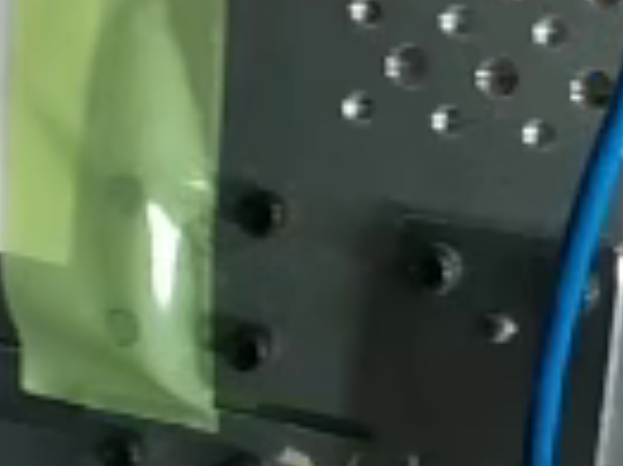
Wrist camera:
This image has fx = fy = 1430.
Which is farther out, the spot at x=21, y=387 or the spot at x=463, y=235?
The spot at x=21, y=387
Range to the spot at x=83, y=145? I need it in meters.
Approx. 0.330 m
Next, the distance between the spot at x=463, y=235 and the spot at x=268, y=339. I need it in meters.
Approx. 0.053 m
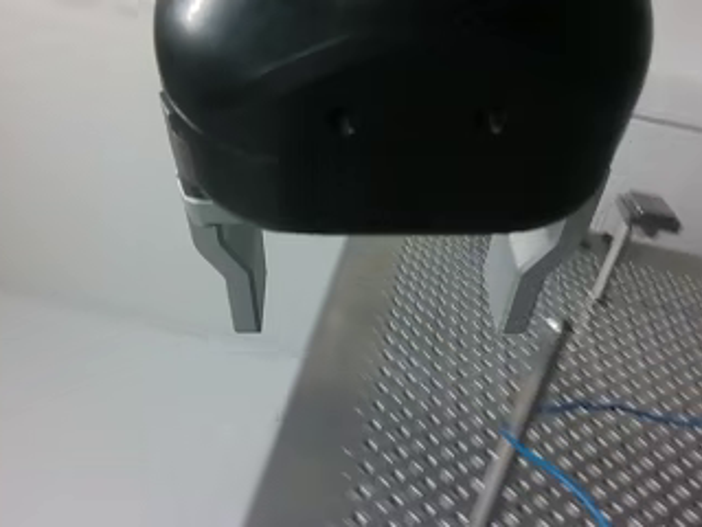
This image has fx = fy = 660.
Which is farther out, the spot at x=93, y=240 or the thin post at x=521, y=418?
The spot at x=93, y=240
Range to the spot at x=382, y=334? I need it in meters.
Approx. 0.549 m
Next, the distance between the thin post at x=521, y=418 and the spot at x=422, y=490. I need it in meters.
Approx. 0.106 m
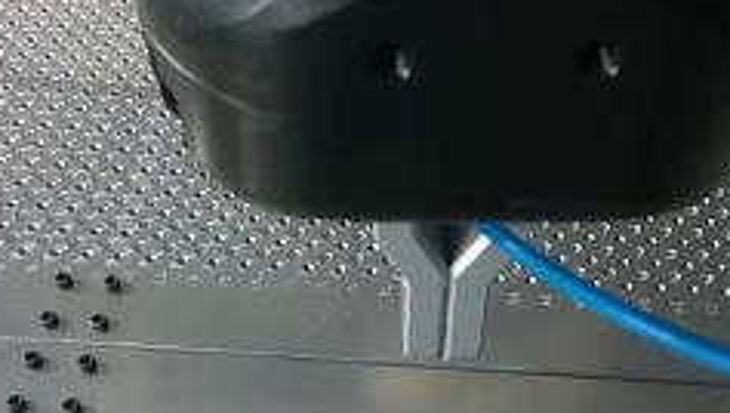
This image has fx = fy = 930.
Which is farther out, the spot at x=300, y=248 or the spot at x=349, y=399?
The spot at x=300, y=248
Range to the spot at x=69, y=251? I need it in meters.
Approx. 0.595 m
Next, the distance between the spot at x=69, y=251 and the spot at x=13, y=275. I need it in meters.
Approx. 0.036 m
